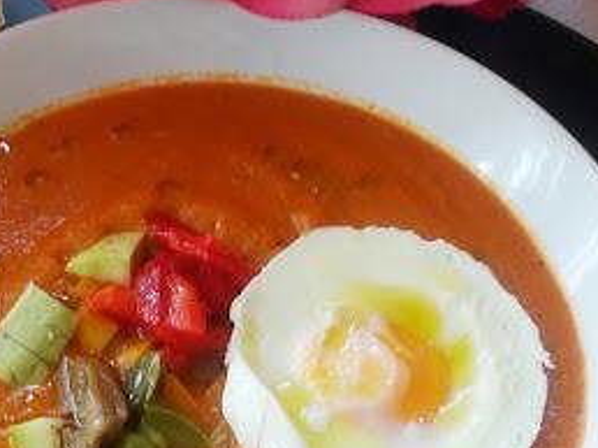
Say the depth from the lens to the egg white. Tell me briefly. Around 57 cm.
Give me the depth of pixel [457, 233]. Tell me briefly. 60 cm, roughly.
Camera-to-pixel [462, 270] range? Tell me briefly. 59 cm.
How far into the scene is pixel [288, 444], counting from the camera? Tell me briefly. Around 56 cm.
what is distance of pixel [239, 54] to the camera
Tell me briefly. Approximately 62 cm.
